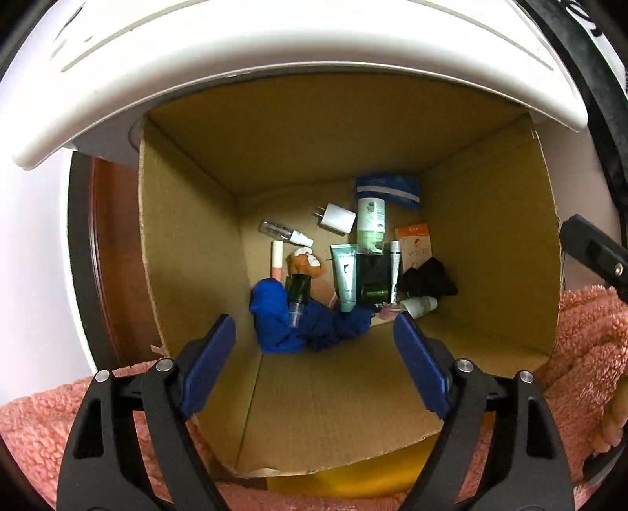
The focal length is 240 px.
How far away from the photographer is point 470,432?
3.7 cm

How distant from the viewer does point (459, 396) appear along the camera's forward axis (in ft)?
0.170

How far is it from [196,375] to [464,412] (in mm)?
82

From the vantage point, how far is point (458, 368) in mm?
61

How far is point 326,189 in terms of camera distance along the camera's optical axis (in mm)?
272

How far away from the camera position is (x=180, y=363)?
0.225 feet

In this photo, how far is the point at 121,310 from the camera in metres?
0.383

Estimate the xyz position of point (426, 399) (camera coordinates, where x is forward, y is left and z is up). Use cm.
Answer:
(6.4, -3.7, -4.8)

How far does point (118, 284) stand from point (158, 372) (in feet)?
1.609

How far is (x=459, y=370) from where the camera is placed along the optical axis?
60mm

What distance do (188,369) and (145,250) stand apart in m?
0.060

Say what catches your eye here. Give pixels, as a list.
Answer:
- open cardboard box [188, 244]
- slim white tube [394, 263]
- white charger [337, 218]
- blue cloth [274, 314]

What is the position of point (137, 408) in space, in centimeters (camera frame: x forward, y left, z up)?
(5.2, 6.0, -5.1)

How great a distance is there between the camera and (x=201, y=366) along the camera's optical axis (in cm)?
7.1
